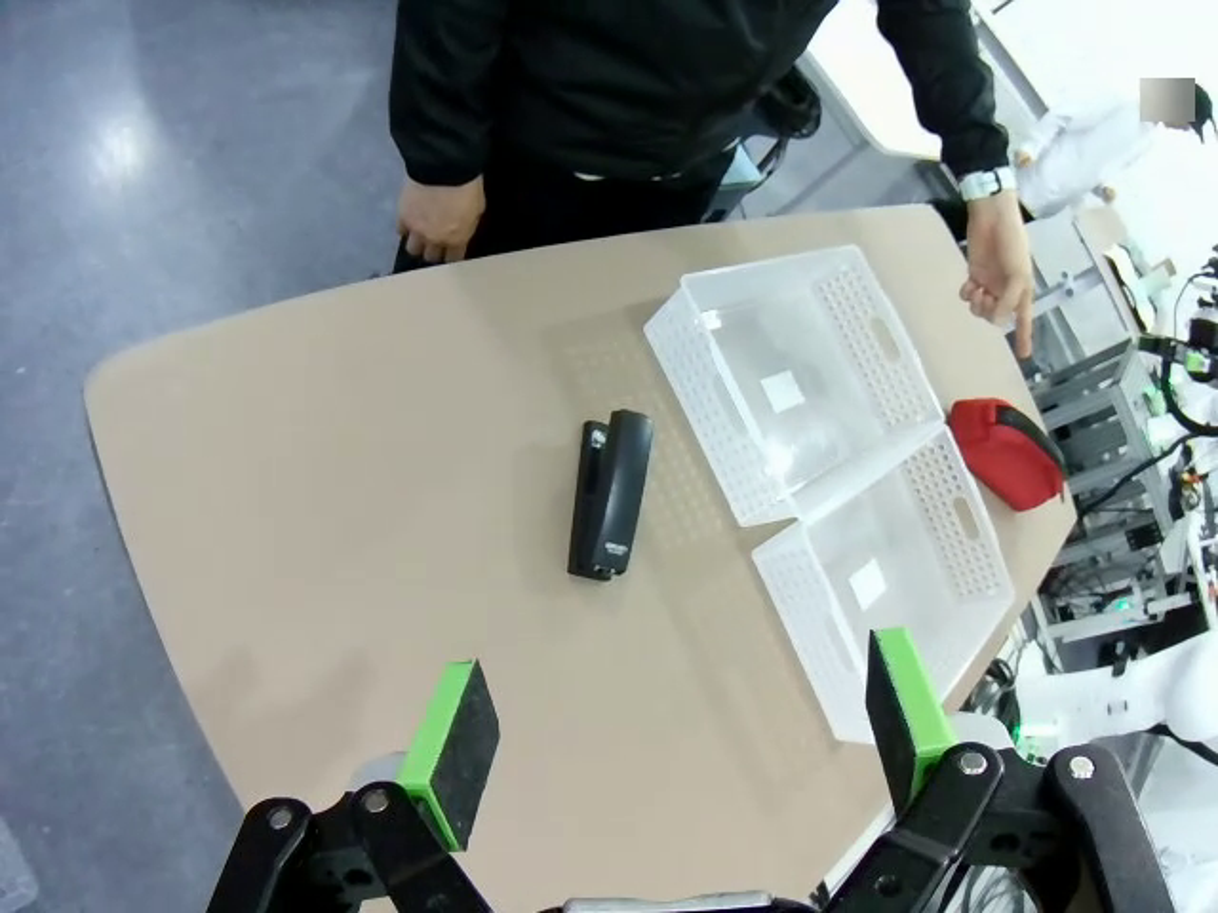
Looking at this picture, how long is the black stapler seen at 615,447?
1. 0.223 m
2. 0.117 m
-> 2. 0.117 m
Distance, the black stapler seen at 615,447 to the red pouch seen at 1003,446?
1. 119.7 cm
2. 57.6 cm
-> 2. 57.6 cm
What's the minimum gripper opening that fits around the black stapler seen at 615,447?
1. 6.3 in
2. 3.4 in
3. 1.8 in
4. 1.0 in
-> 3. 1.8 in
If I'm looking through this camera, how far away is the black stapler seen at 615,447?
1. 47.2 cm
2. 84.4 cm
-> 1. 47.2 cm
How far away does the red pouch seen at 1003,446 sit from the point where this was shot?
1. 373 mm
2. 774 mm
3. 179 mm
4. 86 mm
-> 2. 774 mm
